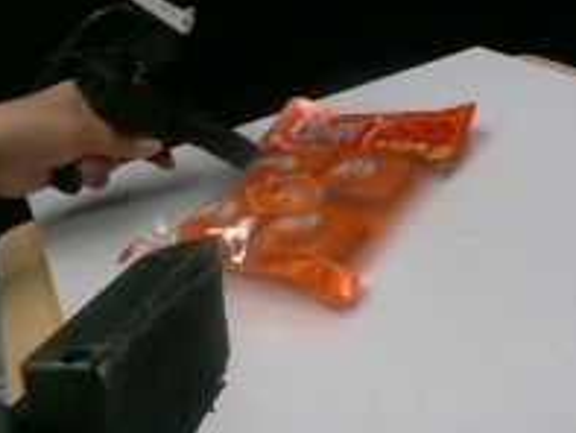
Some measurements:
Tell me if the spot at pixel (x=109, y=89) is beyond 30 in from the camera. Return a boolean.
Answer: False
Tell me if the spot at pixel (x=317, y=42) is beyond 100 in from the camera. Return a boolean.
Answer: False
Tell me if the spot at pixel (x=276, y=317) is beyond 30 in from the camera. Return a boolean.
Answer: False
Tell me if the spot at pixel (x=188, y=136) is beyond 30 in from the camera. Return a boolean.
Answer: False
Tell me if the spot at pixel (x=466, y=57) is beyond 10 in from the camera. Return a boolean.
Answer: True
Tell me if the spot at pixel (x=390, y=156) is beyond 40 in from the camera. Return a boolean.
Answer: False
